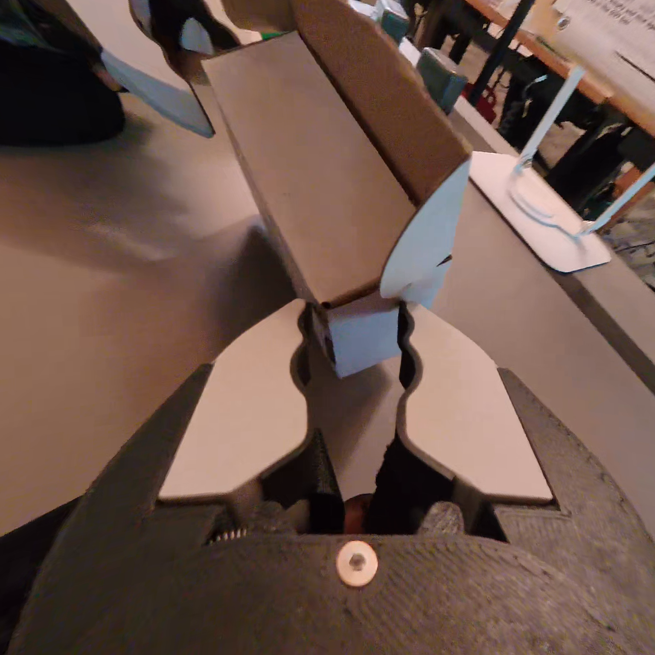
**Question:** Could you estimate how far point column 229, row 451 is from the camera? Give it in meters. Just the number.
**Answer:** 0.072

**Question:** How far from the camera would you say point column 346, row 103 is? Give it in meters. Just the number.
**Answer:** 0.149

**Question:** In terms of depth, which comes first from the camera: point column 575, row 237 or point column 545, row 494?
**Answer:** point column 545, row 494

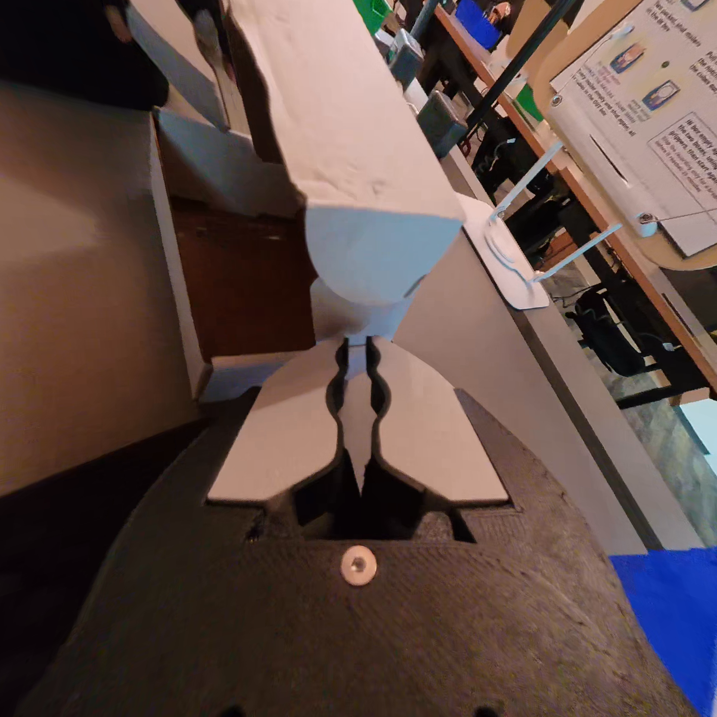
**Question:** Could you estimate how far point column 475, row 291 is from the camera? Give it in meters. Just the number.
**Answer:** 0.399

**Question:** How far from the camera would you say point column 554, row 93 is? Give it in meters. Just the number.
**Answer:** 0.396

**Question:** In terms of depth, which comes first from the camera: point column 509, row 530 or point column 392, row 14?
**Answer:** point column 509, row 530

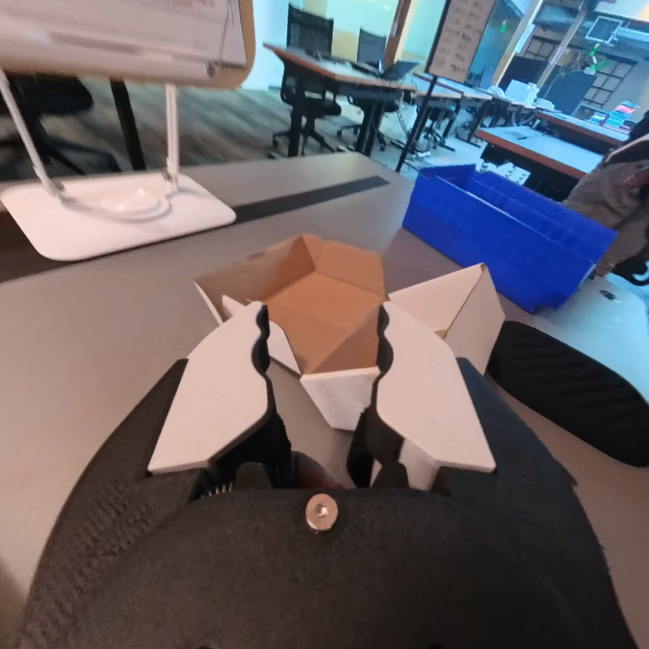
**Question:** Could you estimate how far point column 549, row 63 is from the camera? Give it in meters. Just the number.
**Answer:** 4.731

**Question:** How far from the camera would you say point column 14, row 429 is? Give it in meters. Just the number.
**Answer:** 0.177

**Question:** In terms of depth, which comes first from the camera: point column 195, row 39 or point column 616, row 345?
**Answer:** point column 195, row 39

